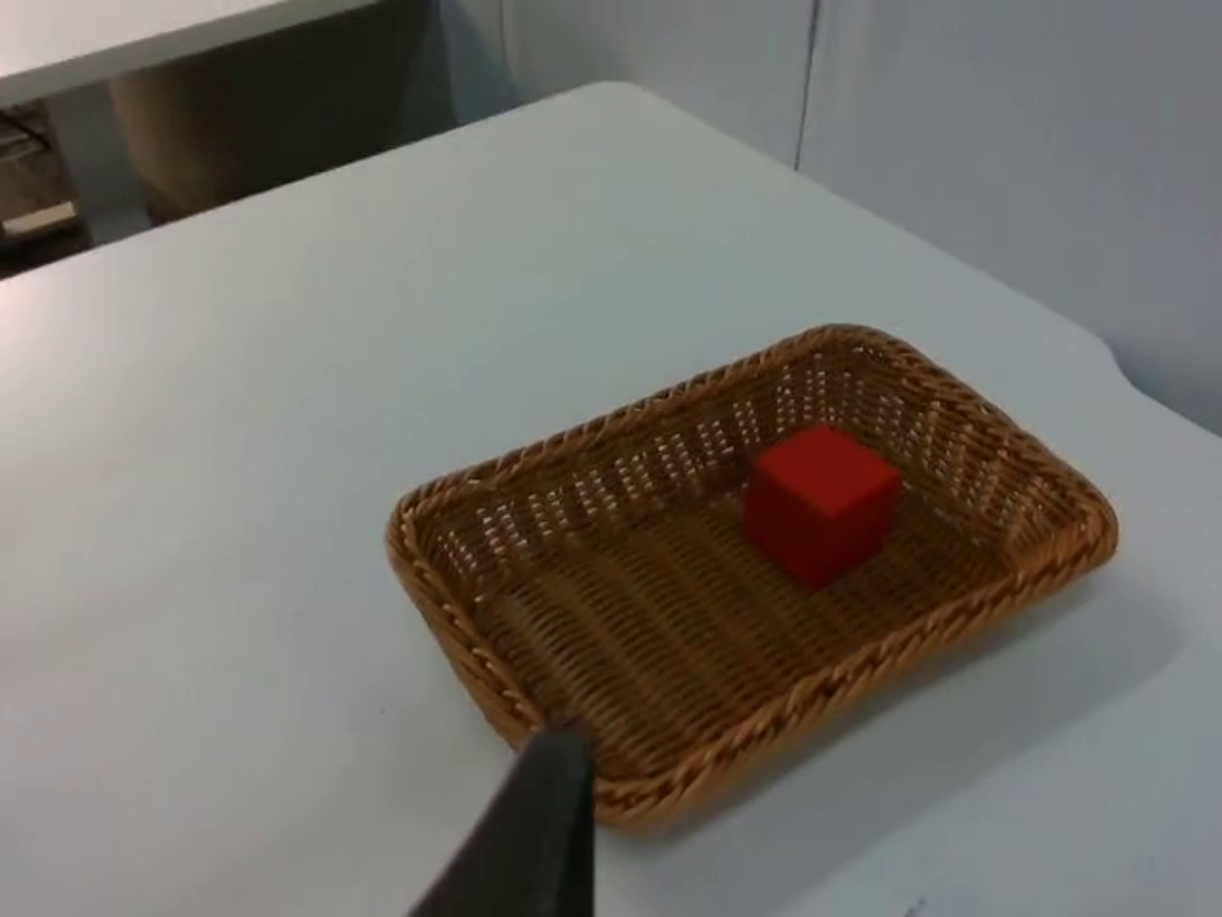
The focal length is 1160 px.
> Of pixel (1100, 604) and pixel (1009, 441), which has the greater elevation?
Pixel (1009, 441)
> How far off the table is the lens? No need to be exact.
Roughly 0.42 m
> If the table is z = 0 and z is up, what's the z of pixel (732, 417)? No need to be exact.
Roughly 0.05 m
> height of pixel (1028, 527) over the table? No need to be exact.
Roughly 0.04 m
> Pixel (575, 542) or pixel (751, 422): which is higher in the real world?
Pixel (751, 422)
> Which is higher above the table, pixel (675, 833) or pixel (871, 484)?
Pixel (871, 484)
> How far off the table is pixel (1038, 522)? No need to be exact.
Roughly 0.04 m
